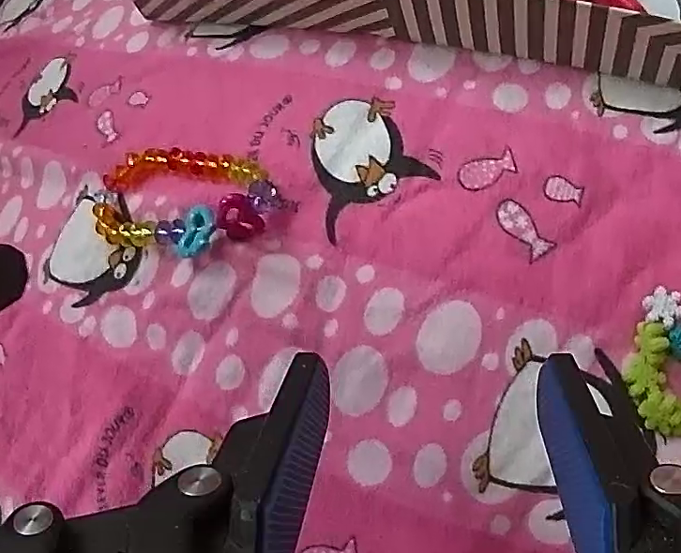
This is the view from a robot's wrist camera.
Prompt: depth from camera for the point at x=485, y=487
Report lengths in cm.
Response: approximately 15.8 centimetres

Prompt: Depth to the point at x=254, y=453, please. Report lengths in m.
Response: approximately 0.091 metres

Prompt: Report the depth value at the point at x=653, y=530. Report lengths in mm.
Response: approximately 68 millimetres

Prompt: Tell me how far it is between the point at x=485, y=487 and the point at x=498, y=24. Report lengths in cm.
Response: approximately 15.9 centimetres

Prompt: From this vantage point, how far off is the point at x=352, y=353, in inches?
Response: approximately 7.2 inches

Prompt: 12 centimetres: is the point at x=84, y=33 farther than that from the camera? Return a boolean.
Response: true

